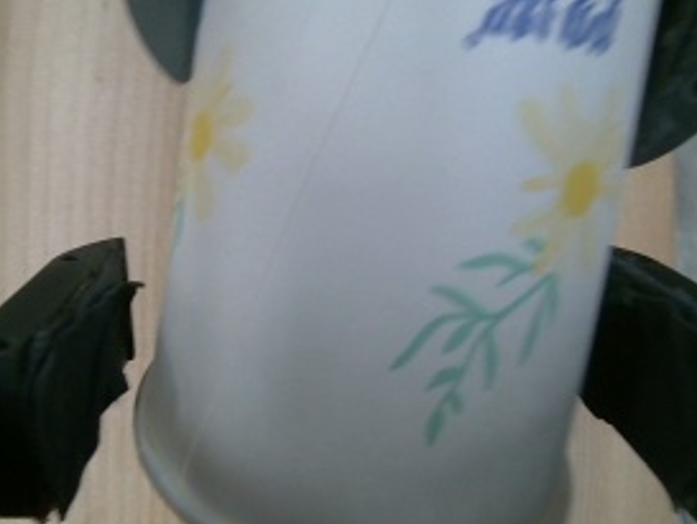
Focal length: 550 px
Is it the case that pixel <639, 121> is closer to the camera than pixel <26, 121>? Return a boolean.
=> true
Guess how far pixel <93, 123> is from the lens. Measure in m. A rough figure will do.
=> It's 0.17 meters away.
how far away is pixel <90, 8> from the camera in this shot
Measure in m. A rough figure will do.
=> Looks like 0.18 meters.
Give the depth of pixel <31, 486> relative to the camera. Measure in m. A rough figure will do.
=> The camera is 0.06 meters from pixel <31, 486>.
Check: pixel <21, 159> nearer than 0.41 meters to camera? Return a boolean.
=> true
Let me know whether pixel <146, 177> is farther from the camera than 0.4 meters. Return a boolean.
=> false
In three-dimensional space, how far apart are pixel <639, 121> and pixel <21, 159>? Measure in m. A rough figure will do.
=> Close to 0.17 meters.
